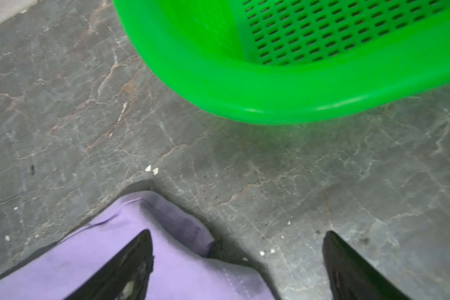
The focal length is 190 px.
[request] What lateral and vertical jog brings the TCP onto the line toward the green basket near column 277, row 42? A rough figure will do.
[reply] right by 3 cm and up by 8 cm
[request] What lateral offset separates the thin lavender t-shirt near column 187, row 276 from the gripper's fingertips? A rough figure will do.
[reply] left by 4 cm
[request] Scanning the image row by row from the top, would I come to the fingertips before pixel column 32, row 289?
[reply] yes
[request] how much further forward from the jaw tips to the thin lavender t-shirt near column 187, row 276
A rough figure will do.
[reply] around 2 cm
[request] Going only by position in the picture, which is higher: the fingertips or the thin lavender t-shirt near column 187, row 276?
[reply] the fingertips
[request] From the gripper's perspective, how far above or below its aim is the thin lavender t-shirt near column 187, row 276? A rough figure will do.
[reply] down by 7 cm
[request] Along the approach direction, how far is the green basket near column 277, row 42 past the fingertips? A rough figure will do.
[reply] around 10 cm
